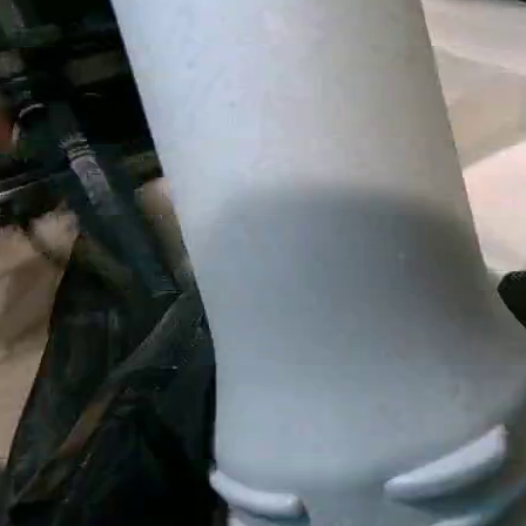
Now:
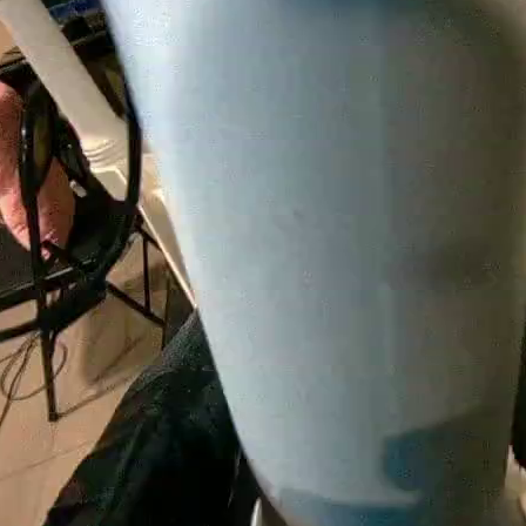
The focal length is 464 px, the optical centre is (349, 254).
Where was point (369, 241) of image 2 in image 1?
out of view
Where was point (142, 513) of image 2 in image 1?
on the gripper
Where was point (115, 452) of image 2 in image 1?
on the gripper
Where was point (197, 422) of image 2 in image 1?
on the gripper
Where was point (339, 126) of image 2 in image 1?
out of view
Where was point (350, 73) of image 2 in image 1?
out of view
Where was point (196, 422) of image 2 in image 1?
on the gripper
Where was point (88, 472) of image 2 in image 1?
on the gripper
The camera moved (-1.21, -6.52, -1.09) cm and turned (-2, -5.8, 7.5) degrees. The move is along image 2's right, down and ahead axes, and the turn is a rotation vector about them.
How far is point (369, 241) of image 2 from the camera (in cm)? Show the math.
Match in image 1: out of view, so can't triangulate
Estimated depth: about 5.3 cm
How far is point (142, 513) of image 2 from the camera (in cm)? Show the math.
Match in image 1: it moves with the camera, so can't triangulate
Estimated depth: about 5.6 cm
